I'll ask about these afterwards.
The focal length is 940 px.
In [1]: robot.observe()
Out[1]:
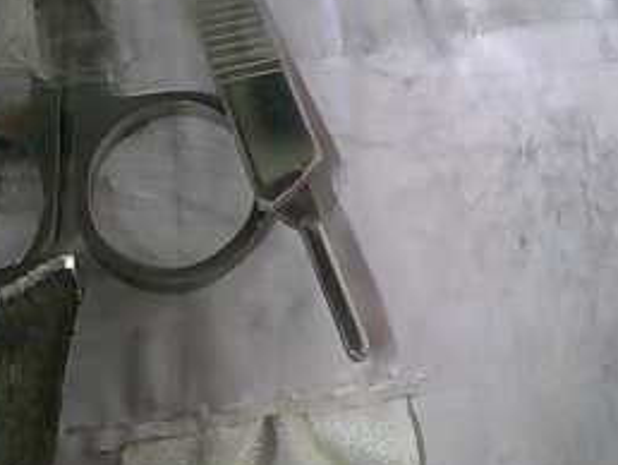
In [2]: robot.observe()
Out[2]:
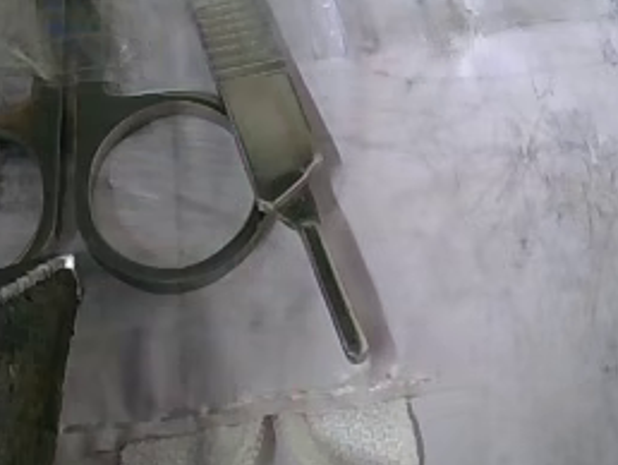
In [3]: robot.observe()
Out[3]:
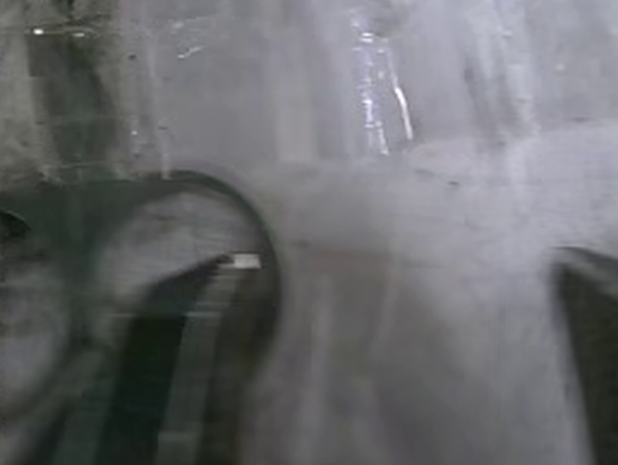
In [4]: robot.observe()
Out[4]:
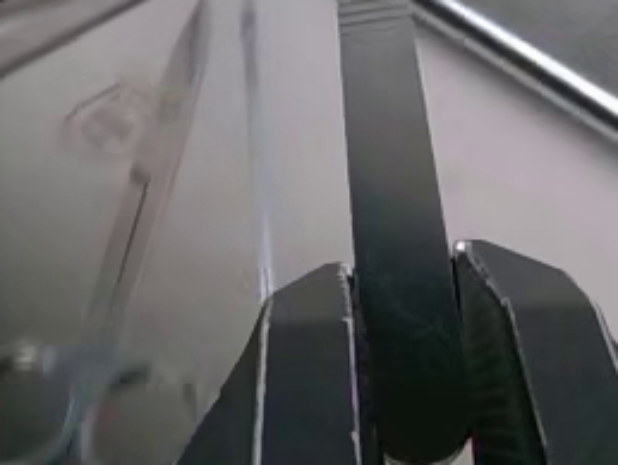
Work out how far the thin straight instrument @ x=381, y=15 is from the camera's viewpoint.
Roughly 5.0 inches.
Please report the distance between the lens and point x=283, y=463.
Roughly 2.5 inches from the viewpoint.
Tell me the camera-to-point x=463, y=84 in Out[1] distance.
Looks like 4.9 inches.
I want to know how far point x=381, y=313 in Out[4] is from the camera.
3.5 inches.
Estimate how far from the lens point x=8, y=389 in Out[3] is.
I'd say 4.1 inches.
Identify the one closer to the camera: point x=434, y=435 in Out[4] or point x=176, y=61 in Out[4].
Point x=434, y=435 in Out[4], I think.
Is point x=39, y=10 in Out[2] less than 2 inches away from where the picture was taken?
No
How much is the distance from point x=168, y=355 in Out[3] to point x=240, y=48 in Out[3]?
About 2.1 inches, straight-line.
